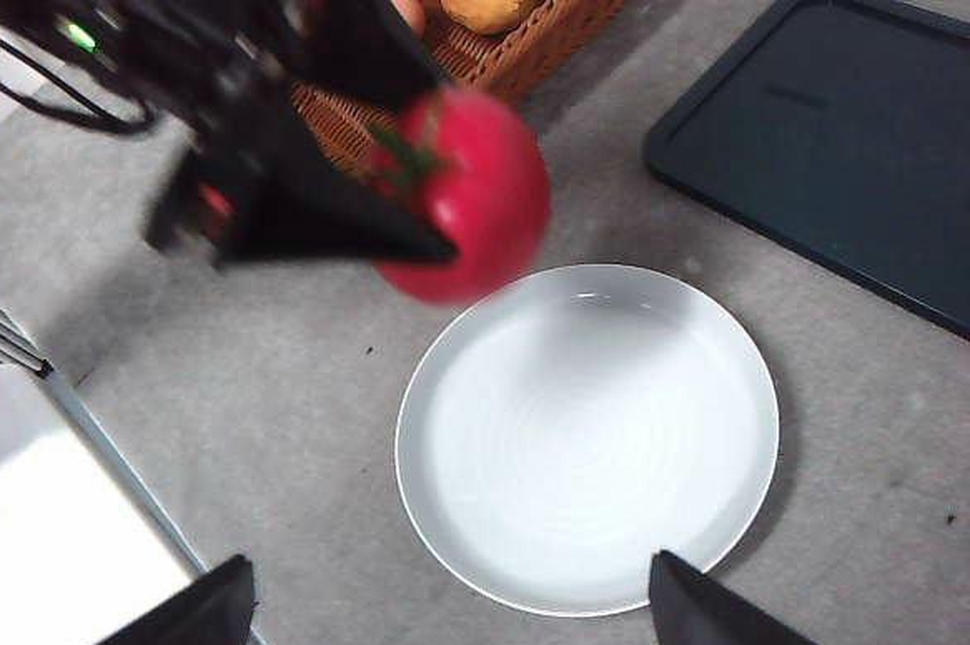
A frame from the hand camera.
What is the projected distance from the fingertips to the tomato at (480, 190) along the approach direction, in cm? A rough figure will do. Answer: Close to 15cm.
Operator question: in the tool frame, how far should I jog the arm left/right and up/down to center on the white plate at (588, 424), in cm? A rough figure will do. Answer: It's 7cm to the right and 8cm down.
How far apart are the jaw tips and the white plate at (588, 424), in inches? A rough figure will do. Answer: That's about 11in.
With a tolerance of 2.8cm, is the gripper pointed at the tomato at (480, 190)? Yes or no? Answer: no
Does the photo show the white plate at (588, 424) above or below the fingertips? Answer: In the photo, the white plate at (588, 424) is above the fingertips.
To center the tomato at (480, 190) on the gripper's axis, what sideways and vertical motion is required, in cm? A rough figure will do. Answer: Shift 1cm to the right and 5cm up.
